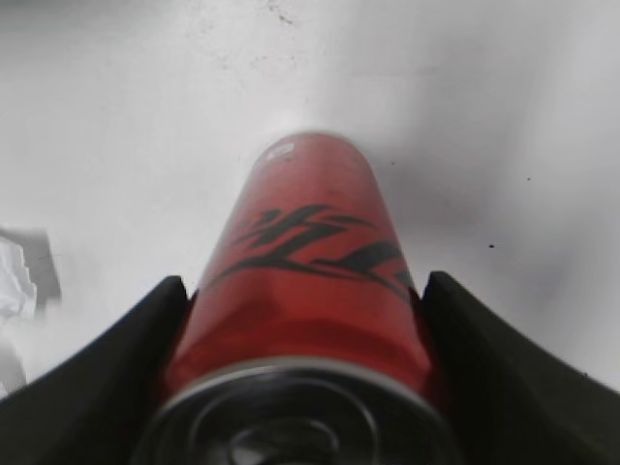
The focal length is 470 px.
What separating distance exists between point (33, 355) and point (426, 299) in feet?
0.751

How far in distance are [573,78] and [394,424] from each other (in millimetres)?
168

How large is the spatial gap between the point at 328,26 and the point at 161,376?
5.71 inches

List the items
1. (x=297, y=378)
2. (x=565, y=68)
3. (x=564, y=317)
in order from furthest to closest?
(x=564, y=317)
(x=565, y=68)
(x=297, y=378)

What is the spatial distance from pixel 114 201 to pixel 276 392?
0.566ft

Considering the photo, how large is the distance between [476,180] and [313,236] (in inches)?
5.18

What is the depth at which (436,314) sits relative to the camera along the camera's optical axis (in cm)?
10.6

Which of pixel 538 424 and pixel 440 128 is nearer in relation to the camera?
pixel 538 424

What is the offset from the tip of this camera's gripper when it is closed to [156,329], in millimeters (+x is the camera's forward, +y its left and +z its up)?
(-28, 29, 3)

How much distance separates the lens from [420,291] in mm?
226

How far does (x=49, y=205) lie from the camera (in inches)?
8.49

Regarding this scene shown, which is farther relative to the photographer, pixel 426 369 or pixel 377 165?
pixel 377 165

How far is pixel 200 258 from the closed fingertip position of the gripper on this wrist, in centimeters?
11.5

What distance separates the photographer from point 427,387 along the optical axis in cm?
7.3

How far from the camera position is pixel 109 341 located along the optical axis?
0.088 m

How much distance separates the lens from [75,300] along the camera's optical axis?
237mm

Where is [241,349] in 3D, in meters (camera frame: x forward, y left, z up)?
(0.067, 0.010, -0.019)

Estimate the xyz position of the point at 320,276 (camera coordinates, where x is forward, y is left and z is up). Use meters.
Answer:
(0.081, -0.001, -0.011)

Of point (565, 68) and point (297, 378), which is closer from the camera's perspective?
point (297, 378)

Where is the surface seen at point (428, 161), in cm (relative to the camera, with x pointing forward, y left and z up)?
(20.1, -4.9, 2.3)

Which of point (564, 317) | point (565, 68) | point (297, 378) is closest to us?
point (297, 378)

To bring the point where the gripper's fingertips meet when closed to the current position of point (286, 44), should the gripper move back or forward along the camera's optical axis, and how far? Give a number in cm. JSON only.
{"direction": "forward", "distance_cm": 6.3}

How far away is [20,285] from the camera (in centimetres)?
21.4

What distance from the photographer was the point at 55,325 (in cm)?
24.3

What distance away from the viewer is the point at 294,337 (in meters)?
0.068

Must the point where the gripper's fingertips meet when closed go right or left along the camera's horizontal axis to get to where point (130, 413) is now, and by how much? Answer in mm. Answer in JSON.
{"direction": "left", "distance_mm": 29}

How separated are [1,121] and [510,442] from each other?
0.218 metres
